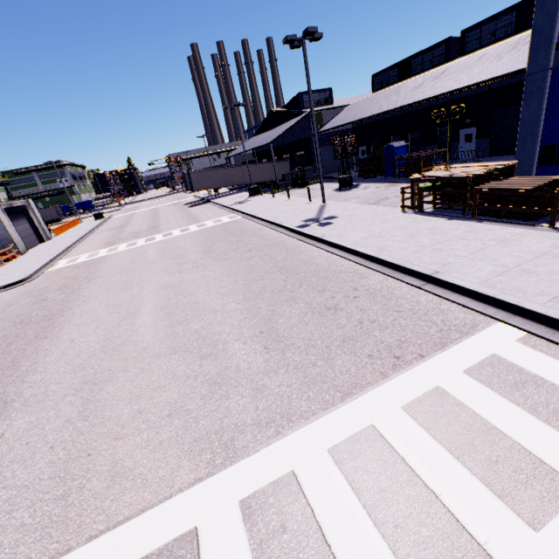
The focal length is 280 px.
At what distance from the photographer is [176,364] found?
22.2 ft

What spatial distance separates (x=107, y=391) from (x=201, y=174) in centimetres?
3791

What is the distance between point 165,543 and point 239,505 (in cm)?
97

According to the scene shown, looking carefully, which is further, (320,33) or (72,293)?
(320,33)

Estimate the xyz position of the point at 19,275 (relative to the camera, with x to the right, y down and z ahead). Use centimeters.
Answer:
(-1721, -26, 1852)

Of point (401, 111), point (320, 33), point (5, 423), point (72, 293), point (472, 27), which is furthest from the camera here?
point (401, 111)

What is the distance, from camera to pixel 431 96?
66.0 ft

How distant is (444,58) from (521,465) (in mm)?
35921

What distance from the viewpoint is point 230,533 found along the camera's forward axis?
3.46m

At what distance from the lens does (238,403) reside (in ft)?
17.4

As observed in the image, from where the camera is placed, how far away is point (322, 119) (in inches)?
1389

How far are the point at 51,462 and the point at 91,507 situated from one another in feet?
5.01

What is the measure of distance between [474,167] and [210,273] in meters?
12.6

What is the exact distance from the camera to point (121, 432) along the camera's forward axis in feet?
17.1

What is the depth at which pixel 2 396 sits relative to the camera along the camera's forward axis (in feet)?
23.0

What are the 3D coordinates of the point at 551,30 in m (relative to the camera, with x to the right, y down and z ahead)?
(12.33, -11.30, 12.66)

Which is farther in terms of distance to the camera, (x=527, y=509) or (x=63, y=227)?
(x=63, y=227)

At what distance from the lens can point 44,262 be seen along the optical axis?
20891 mm

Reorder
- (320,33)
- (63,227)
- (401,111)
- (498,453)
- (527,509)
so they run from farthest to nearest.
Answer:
(63,227)
(401,111)
(320,33)
(498,453)
(527,509)

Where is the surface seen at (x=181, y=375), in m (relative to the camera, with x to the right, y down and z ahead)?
(-2.25, 2.19, 6.39)

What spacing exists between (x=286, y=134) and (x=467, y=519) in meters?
45.8

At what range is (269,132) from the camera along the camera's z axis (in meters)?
42.9

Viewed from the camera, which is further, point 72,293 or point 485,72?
point 485,72
